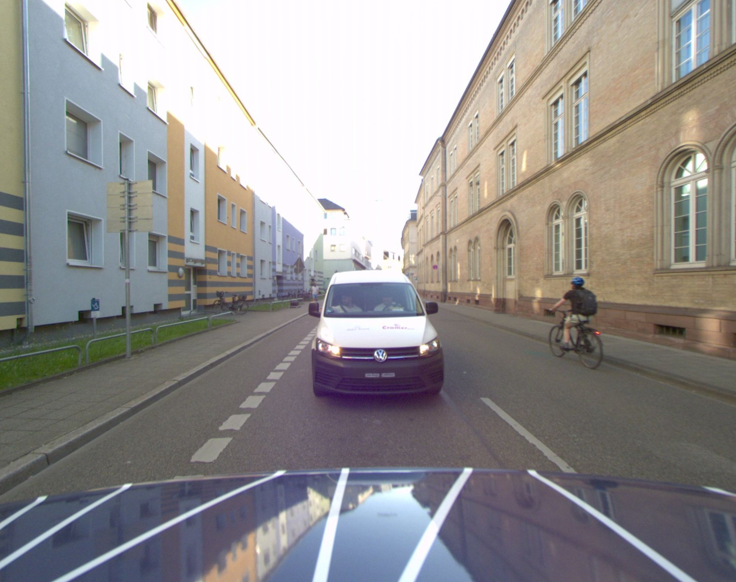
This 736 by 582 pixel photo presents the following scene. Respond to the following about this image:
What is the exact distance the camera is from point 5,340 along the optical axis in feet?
23.3

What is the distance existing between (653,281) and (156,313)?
594 inches

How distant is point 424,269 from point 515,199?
2338 centimetres

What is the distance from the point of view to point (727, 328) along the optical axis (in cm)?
742

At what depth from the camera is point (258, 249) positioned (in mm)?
24577

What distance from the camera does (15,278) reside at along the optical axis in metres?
7.17

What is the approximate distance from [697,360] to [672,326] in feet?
3.11

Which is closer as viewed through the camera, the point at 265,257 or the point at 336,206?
the point at 265,257

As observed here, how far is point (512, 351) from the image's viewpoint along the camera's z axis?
968cm

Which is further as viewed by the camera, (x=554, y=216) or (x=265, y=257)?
(x=265, y=257)

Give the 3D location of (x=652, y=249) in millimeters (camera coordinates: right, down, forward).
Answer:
(6956, -1032, 9399)

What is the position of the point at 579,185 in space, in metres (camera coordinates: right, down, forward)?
(6.87, -3.47, 12.36)

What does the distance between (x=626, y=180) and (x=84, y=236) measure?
1489cm

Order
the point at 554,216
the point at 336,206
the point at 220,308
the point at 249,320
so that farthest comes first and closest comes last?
the point at 336,206 → the point at 220,308 → the point at 249,320 → the point at 554,216

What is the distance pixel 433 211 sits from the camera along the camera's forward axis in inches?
1411

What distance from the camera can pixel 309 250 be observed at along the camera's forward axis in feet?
136

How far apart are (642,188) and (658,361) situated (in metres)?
4.45

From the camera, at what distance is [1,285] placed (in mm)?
6859

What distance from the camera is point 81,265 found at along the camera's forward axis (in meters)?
9.43

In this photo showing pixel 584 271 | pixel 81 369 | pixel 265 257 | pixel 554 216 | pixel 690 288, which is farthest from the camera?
pixel 265 257

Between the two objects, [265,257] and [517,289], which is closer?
[517,289]

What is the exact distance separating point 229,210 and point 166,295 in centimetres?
762

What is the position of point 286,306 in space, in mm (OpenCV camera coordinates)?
(-5303, 996, 22761)
